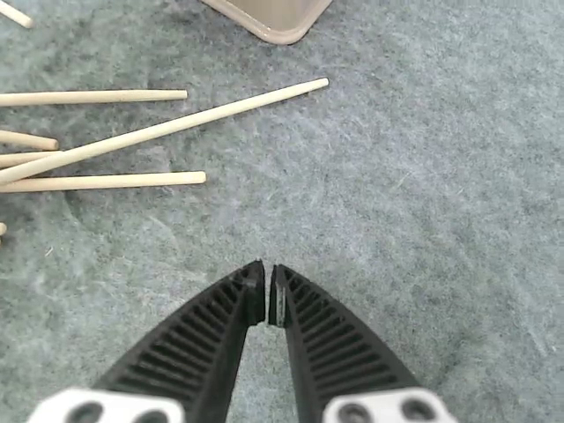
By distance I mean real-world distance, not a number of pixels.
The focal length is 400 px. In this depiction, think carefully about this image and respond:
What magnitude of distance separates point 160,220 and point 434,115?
15.6cm

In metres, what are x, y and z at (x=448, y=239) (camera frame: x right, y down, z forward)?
(0.085, 0.015, 0.201)

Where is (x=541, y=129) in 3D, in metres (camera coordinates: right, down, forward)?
(0.150, -0.046, 0.229)

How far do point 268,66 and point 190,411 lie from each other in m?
0.185

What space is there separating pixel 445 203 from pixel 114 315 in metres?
0.167

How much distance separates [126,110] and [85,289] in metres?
0.088

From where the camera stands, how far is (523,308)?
0.195m

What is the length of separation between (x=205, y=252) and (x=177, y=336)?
3.56 inches

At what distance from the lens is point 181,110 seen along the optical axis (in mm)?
204

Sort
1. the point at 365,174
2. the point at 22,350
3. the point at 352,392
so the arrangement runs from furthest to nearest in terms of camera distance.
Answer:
the point at 365,174 > the point at 22,350 > the point at 352,392

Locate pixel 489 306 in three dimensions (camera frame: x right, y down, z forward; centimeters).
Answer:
(10.2, 4.7, 19.4)

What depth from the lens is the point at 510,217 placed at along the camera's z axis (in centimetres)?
20.9

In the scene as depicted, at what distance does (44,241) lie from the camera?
0.176m

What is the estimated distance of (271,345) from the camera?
0.175m

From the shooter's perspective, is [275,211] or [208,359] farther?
[275,211]

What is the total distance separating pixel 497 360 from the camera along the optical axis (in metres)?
0.186

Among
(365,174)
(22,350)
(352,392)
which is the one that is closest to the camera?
(352,392)

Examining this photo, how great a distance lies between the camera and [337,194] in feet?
0.660

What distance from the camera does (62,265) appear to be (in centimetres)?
17.4

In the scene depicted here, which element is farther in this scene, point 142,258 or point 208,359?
point 142,258

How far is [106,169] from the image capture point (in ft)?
0.621

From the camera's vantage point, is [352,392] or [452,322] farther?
[452,322]

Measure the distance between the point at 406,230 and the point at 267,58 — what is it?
0.389 ft
